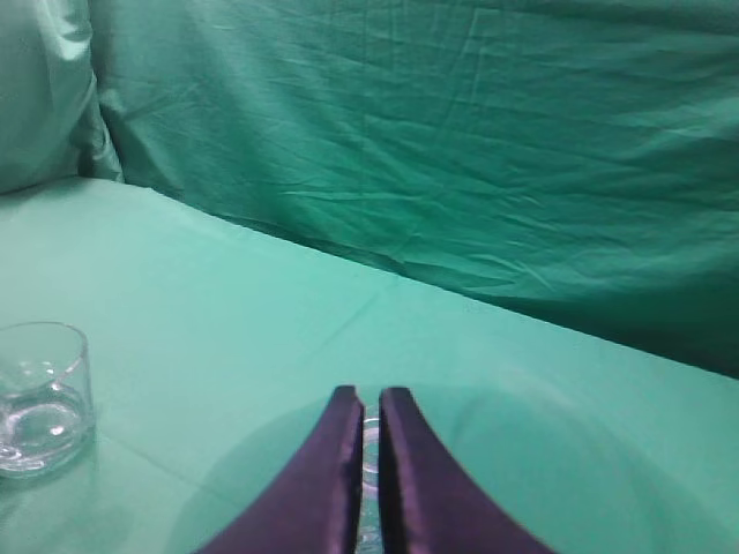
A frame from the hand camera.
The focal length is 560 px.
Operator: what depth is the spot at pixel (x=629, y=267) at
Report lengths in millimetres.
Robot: 578mm
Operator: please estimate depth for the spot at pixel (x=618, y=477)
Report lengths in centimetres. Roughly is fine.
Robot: 42cm
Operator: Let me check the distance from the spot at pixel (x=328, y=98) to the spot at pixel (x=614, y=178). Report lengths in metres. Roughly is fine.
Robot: 0.34m
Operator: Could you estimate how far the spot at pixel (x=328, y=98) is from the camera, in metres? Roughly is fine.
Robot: 0.69m
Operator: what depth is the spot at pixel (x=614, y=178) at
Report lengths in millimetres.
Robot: 561mm
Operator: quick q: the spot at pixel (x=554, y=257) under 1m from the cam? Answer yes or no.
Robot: Yes
